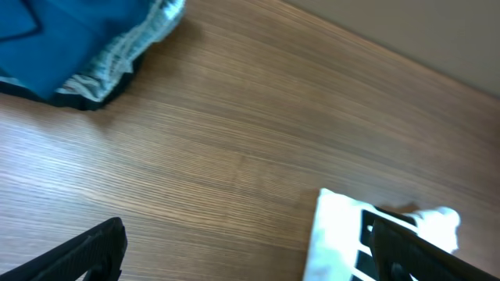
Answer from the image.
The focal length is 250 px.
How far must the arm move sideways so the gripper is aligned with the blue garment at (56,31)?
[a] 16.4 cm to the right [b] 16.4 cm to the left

[b] 16.4 cm to the left

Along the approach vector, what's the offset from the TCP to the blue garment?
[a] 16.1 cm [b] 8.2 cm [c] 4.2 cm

[a] 16.1 cm

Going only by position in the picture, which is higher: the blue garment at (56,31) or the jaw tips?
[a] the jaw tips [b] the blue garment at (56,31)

[b] the blue garment at (56,31)

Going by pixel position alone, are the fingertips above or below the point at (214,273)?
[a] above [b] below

[a] above

